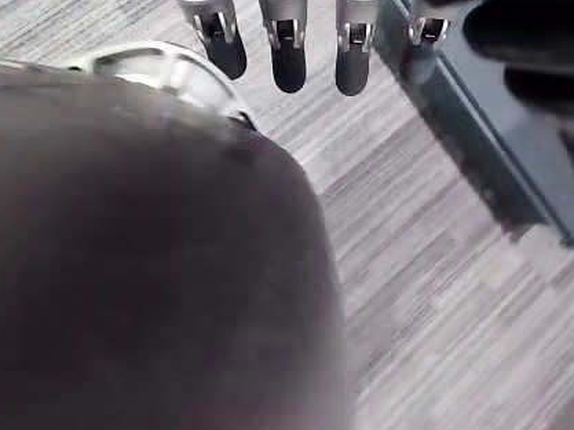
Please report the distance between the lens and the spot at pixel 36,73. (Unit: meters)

about 0.171 m

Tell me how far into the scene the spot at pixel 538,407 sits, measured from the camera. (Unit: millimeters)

about 650 mm

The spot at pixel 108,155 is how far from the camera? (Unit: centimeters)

about 14.6 cm

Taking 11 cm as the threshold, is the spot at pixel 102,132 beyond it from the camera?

yes

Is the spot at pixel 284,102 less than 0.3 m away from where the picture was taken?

no

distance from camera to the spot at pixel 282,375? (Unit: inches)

about 5.3 in

